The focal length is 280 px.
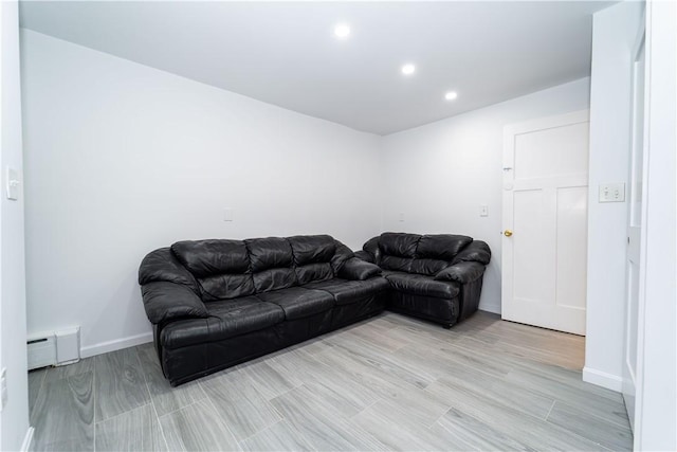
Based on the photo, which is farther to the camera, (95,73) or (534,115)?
(534,115)

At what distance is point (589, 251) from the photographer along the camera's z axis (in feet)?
6.44

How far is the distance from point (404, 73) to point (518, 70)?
1.08 meters

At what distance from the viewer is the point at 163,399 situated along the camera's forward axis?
1.83m

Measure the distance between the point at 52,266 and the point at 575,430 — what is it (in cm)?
376

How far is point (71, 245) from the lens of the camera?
2.33 metres

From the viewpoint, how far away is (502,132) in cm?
335

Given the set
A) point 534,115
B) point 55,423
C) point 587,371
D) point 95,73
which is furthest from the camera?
point 534,115

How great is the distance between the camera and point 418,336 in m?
2.80

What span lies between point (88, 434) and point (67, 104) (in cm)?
242

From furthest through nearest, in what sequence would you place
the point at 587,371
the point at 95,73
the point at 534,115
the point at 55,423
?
the point at 534,115 > the point at 95,73 > the point at 587,371 > the point at 55,423

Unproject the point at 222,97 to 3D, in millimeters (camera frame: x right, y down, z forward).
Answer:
(-1291, -1426, 3127)

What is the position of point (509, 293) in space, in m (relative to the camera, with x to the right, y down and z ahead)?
(1.95, 0.77, 3.21)

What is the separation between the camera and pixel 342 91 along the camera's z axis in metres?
3.14

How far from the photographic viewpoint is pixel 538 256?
3.02 m

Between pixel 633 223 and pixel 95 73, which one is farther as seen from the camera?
pixel 95 73

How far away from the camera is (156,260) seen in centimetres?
247

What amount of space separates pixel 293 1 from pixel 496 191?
9.78ft

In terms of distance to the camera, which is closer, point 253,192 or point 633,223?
point 633,223

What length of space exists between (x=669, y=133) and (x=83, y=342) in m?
3.94

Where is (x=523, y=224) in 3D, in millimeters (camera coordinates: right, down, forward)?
(2049, -12, 3115)

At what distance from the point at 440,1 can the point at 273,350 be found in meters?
2.91

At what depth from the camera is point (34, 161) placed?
2.18 metres
